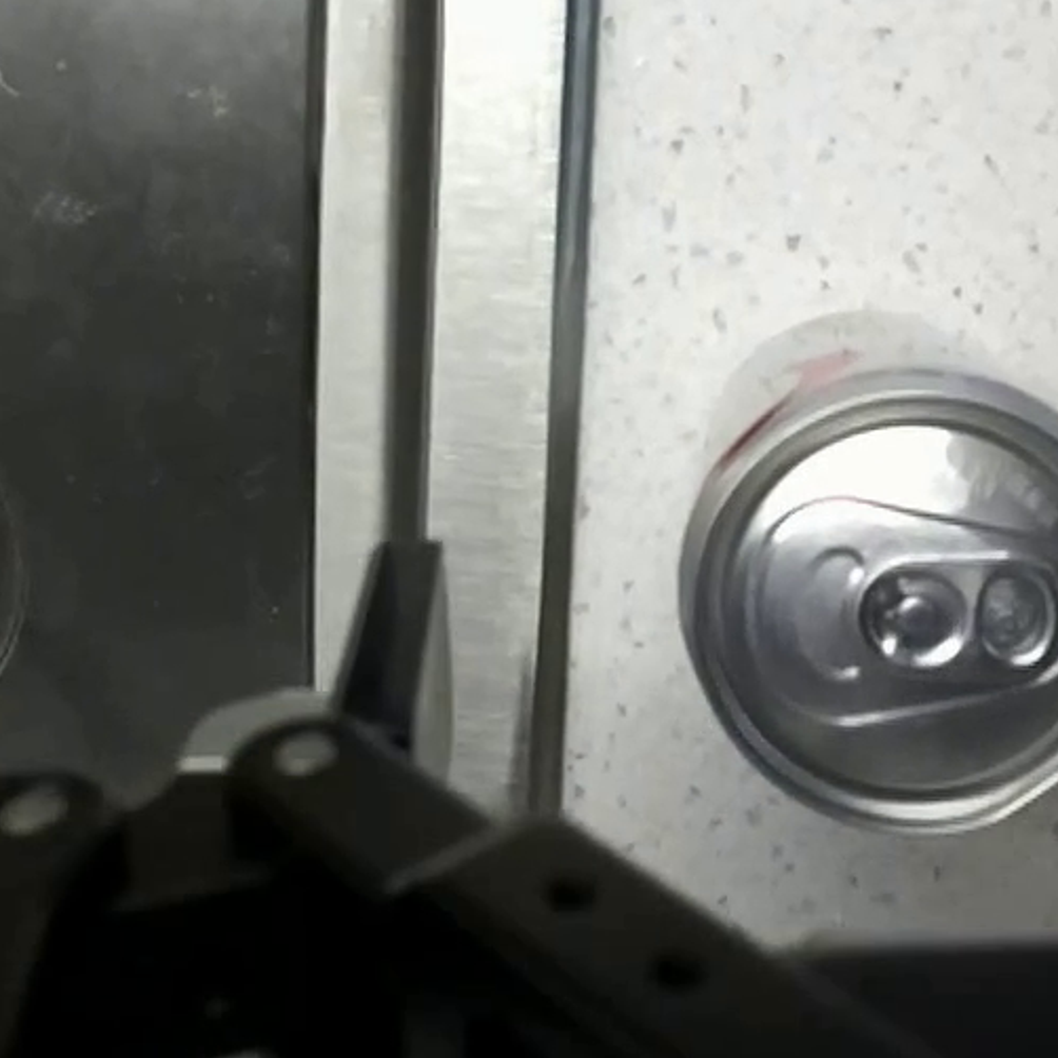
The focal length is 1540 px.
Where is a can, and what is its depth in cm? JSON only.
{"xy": [909, 546], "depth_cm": 18.3}
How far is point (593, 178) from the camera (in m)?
0.281
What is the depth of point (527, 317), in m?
0.283
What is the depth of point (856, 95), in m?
0.274
